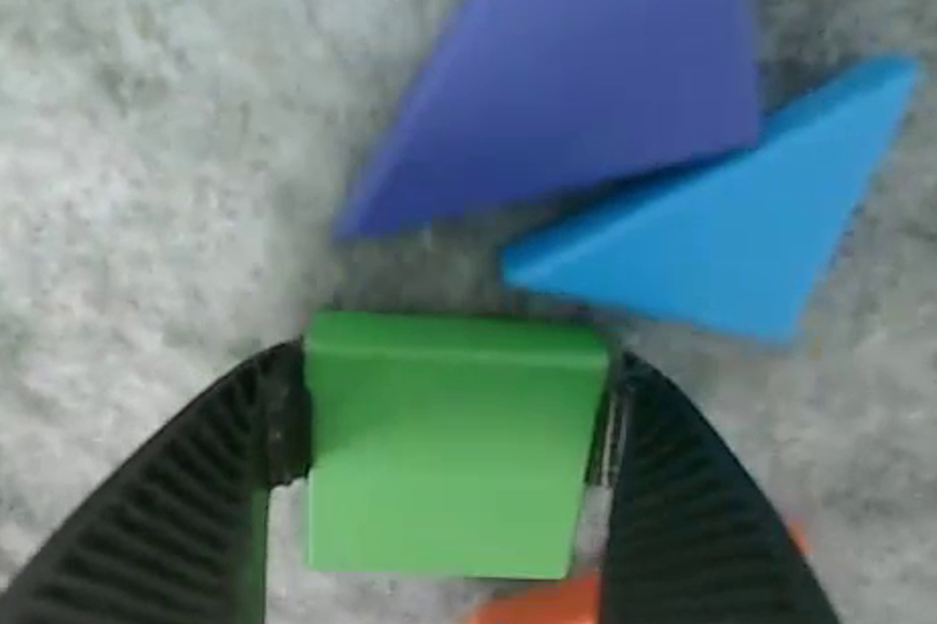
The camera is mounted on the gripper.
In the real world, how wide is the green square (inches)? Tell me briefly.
Around 1.4 inches, I'd say.

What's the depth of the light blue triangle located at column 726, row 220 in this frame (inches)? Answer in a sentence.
I'd say 4.0 inches.

